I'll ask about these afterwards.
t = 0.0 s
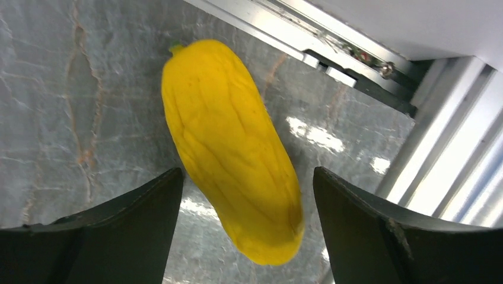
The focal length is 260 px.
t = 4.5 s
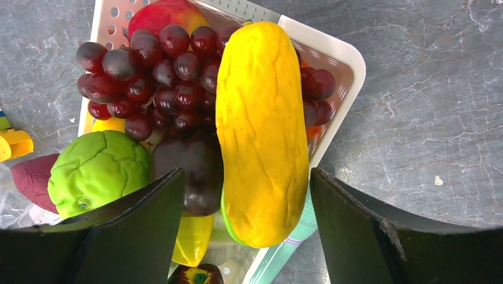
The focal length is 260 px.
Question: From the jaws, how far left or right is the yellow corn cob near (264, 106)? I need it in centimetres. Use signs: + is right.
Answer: 0.8

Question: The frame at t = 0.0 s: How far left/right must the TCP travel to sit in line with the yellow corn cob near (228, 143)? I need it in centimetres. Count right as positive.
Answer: -0.8

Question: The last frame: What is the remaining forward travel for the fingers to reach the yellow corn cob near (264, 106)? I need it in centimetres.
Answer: 1.0

